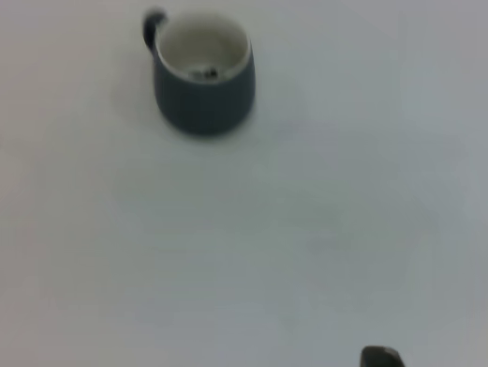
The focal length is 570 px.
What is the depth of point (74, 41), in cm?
57.2
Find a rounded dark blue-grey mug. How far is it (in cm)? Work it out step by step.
Position in the image: (204, 69)
Endpoints: (154, 77), (253, 61)
Size in the image = √((253 - 154)² + (77 - 61)²) = 100 px
True size ≈ 8.9 cm
Depth = focal length × true size / size in the image = 570 × 8.9 / 100 = 50.7 cm
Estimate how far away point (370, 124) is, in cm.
56.8
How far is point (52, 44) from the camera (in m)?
0.568
